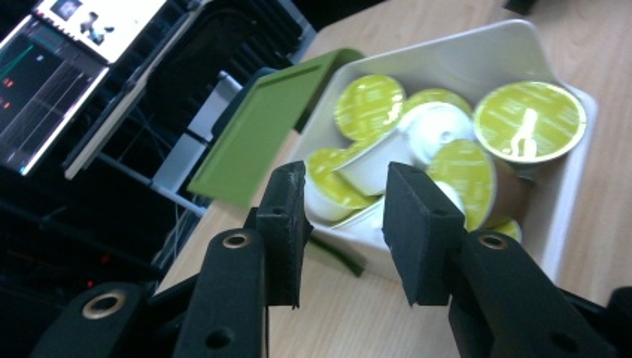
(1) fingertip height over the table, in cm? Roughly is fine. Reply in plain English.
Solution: To bring its tips level with the table, the hand must descend 15 cm.
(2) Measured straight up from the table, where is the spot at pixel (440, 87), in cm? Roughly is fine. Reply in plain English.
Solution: Measured up from the table, the spot at pixel (440, 87) is at 8 cm.
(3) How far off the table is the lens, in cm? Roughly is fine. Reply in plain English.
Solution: The lens's height over the table is 23 cm.
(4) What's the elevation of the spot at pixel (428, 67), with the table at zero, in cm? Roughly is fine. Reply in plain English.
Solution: Measured up from the table, the spot at pixel (428, 67) is at 10 cm.
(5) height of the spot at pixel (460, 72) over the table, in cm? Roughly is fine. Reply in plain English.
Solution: Relative to the table, the height of the spot at pixel (460, 72) is 9 cm.
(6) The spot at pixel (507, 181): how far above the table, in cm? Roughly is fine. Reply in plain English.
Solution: Relative to the table, the height of the spot at pixel (507, 181) is 8 cm.
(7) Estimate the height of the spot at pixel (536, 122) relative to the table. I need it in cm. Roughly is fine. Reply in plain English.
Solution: Measured up from the table, the spot at pixel (536, 122) is at 7 cm.
